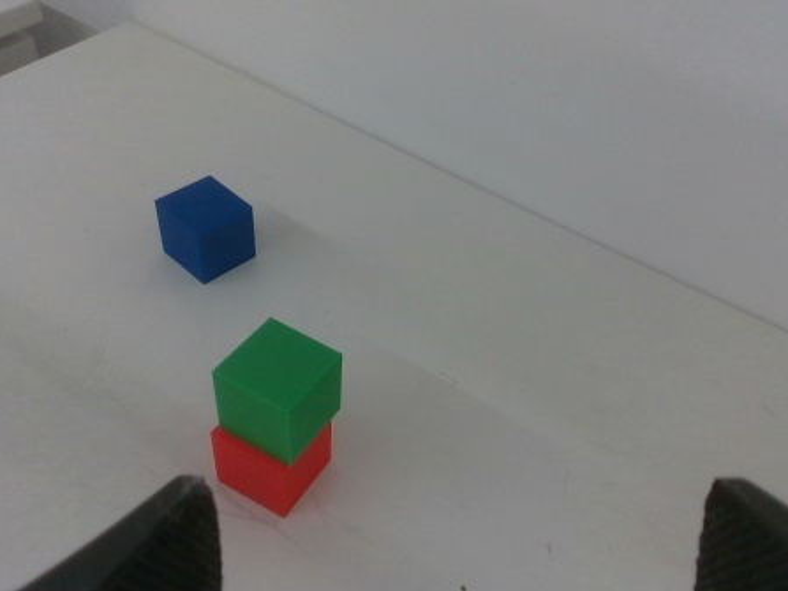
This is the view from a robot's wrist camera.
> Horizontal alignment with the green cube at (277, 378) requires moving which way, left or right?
left
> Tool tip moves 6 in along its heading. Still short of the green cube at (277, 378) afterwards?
Yes
